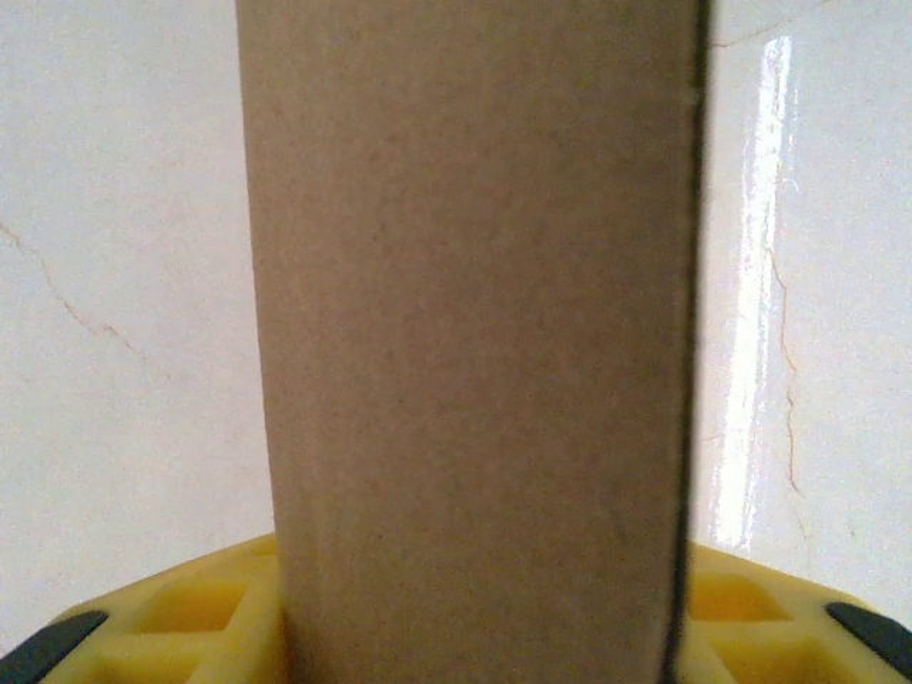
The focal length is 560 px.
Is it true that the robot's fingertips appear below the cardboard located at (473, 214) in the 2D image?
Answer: Yep
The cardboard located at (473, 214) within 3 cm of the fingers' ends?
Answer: Nope
